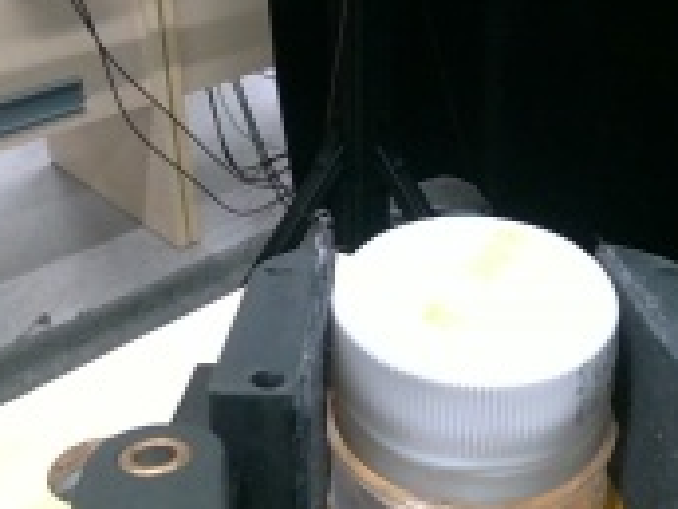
For this image, determine the depth of the surface at (270,503). about 0.07 metres
Quick one: depth of the surface at (254,9)? about 1.70 metres
Given the surface at (605,88) and the surface at (230,167), return the one closer to the camera. the surface at (605,88)
distance the surface at (305,76) and the surface at (159,297) about 0.51 metres
Which is nearer to the camera, would you say: the surface at (1,203) or the surface at (159,297)? the surface at (159,297)
If I'm looking through this camera, how far away is the surface at (305,76)? about 1.47 metres
